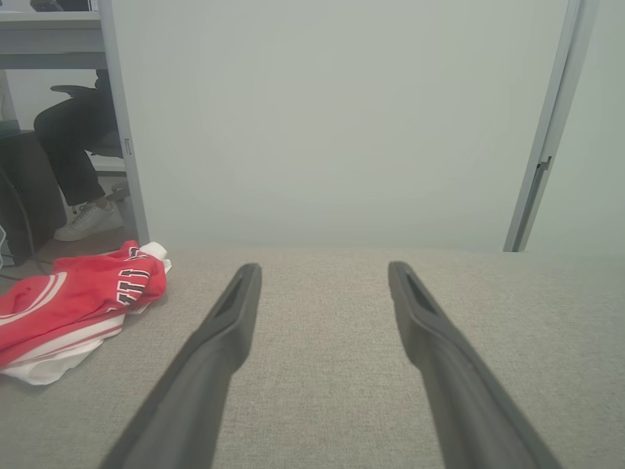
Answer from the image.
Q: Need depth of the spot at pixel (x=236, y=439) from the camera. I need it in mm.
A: Maybe 220mm.
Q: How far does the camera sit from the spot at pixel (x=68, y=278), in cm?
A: It's roughly 34.3cm from the lens.
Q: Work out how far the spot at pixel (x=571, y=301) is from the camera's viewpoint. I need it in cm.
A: It's about 37.3cm away.
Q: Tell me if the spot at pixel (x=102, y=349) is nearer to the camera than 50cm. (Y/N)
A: Y
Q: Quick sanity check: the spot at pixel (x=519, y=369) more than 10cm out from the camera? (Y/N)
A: Y
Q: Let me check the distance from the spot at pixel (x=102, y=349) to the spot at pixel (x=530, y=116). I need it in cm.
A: Around 91.8cm.
